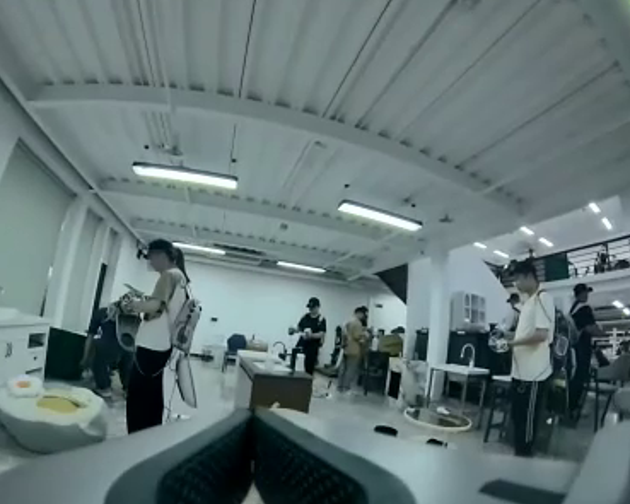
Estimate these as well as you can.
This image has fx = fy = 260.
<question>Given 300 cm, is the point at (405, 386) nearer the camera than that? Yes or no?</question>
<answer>no</answer>
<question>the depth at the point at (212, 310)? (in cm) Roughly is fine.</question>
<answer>It's 470 cm away.</answer>
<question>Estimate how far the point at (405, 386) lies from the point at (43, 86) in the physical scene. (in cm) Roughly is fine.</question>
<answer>Somewhere around 585 cm.</answer>
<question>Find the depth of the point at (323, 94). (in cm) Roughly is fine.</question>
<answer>Around 199 cm.</answer>
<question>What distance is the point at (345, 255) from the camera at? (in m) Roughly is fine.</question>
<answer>Looks like 5.57 m.</answer>
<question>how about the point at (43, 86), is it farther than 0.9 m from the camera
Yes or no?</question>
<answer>yes</answer>
